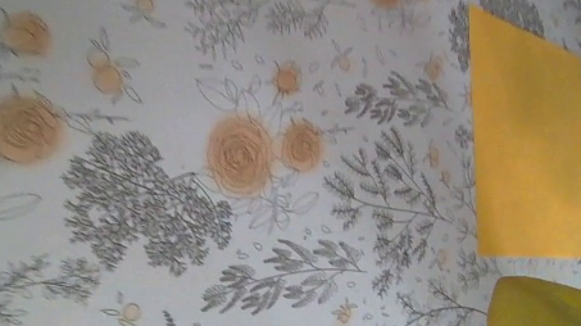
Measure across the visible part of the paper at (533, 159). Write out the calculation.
True size ≈ 19.3 cm
Edges: (529, 34), (537, 256)
Apparent size = √((537 − 529)² + (256 − 34)²) = 222 px
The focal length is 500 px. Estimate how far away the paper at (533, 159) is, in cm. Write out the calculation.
Distance from the camera = focal length × true size ÷ apparent size = 500 × 19.3 ÷ 222 = 43.5 cm
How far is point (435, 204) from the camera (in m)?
0.339
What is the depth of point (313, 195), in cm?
28.1
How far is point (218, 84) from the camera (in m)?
0.257
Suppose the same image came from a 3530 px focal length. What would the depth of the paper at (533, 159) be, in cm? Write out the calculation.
Distance from the camera = focal length × true size ÷ apparent size = 3530 × 19.3 ÷ 222 = 306.9 cm
